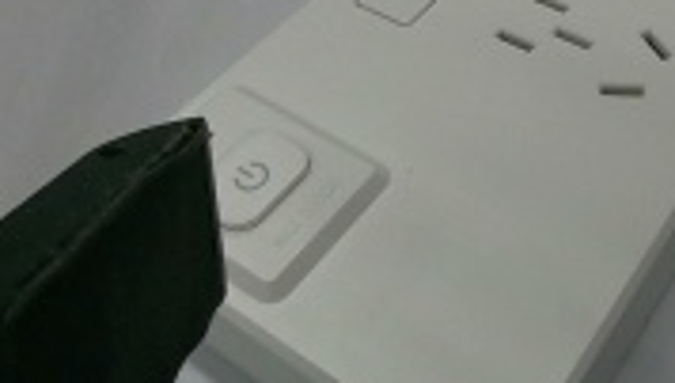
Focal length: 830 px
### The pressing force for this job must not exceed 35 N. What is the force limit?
The force limit is 35 N.

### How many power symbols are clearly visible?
One

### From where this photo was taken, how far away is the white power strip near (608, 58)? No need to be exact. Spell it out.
fifteen centimetres

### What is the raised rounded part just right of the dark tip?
Button

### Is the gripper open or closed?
Can't tell from this view

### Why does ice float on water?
Ice floats because it is less dense than liquid water.

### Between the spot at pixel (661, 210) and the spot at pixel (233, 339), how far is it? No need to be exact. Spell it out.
seven centimetres

